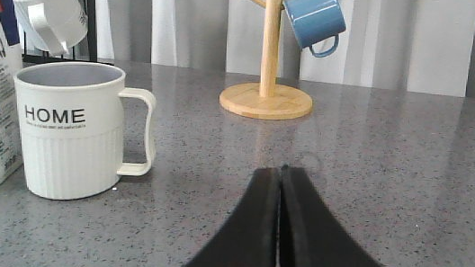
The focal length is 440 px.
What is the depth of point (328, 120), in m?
0.584
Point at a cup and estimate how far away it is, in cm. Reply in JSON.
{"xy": [69, 107], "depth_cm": 33.3}
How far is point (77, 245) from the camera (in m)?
0.308
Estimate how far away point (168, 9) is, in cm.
76.3
